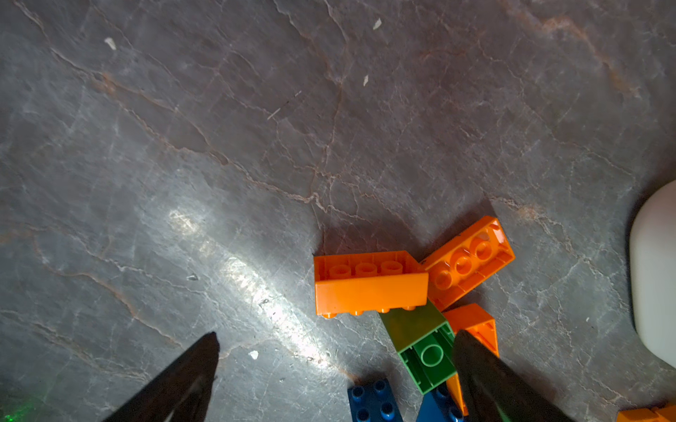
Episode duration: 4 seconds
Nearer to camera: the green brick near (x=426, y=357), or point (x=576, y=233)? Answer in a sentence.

Pretty sure it's the green brick near (x=426, y=357).

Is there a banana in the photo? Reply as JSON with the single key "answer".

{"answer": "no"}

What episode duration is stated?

4 seconds

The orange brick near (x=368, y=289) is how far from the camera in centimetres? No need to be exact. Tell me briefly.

Depth: 13cm.

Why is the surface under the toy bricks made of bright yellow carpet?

It isn't yellow carpet; the surface is dark grey with a veined, marble-like pattern.

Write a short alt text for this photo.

Colourful toy bricks on a grey marbled surface

